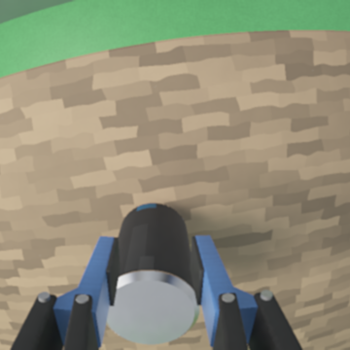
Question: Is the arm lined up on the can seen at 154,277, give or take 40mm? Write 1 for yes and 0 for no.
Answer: 1

